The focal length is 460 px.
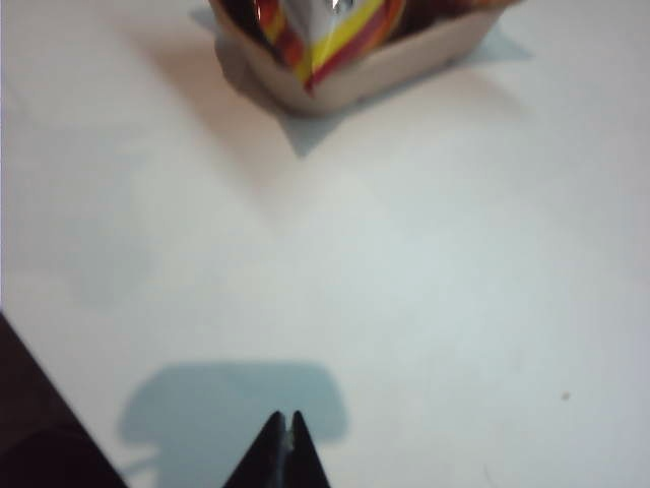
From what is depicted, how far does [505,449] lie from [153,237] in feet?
0.59

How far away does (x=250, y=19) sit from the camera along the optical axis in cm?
24.3

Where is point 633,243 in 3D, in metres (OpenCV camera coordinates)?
(0.155, 0.000, 0.238)

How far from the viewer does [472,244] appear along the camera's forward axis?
0.23 m

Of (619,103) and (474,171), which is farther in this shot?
(619,103)

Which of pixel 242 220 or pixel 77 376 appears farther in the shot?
pixel 242 220

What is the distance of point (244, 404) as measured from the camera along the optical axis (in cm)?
18.6

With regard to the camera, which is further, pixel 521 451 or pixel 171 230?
pixel 171 230

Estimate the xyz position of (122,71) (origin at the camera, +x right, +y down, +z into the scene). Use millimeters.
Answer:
(-126, -103, 281)

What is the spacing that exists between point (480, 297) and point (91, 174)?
0.20 metres

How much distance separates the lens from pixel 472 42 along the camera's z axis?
0.29 m

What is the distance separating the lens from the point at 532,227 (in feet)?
0.79

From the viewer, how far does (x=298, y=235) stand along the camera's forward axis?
0.23 m

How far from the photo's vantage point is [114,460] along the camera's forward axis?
173mm

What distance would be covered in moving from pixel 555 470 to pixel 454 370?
5.1 cm

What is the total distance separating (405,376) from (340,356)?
0.094 feet

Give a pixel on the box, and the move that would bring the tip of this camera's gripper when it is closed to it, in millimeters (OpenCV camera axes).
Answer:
[371,74], offset (30, -124, 145)

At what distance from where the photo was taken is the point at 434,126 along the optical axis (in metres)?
0.27
